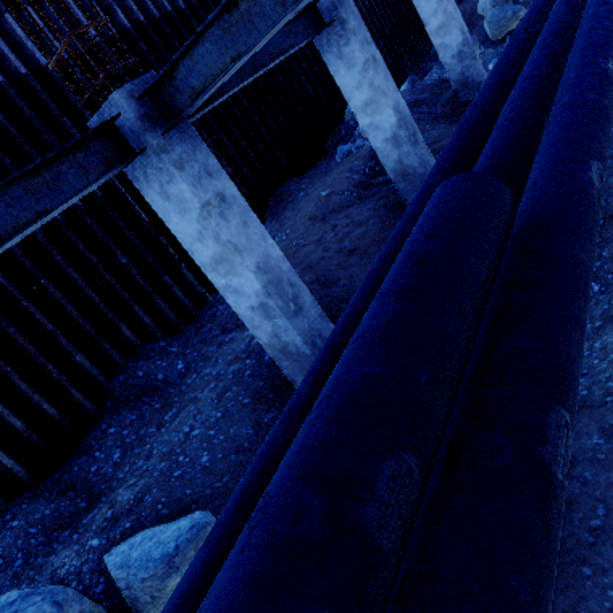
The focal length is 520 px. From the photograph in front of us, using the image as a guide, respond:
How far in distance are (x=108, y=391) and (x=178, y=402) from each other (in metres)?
1.54

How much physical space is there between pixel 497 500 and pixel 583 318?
175 cm

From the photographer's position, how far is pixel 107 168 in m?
5.07

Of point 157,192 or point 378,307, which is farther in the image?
point 157,192

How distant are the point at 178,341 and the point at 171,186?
180 inches

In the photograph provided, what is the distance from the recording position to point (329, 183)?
12.3m

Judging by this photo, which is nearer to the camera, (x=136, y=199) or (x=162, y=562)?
(x=162, y=562)

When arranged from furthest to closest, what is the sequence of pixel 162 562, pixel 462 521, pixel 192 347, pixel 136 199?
pixel 136 199 → pixel 192 347 → pixel 162 562 → pixel 462 521

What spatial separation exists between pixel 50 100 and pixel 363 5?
1435 centimetres

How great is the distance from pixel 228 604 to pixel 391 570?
0.67 m

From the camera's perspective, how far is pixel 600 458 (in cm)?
418

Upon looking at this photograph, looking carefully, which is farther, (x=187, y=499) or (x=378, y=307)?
(x=187, y=499)

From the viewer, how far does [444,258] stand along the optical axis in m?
3.31

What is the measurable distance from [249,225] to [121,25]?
8074 mm

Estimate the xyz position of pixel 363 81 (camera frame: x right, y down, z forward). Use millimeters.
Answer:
(908, -3585, 9245)

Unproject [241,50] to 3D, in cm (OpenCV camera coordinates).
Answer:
(-56, -208, 471)

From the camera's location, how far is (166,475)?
20.5 feet

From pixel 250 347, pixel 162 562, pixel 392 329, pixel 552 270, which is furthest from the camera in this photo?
pixel 250 347

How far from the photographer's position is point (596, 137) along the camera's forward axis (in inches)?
219

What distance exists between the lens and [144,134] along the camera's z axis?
5237 mm

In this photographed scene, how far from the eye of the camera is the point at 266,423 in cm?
662

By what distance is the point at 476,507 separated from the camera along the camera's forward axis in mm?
2315

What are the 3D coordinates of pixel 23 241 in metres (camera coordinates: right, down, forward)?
(-4.68, -1.02, 8.59)
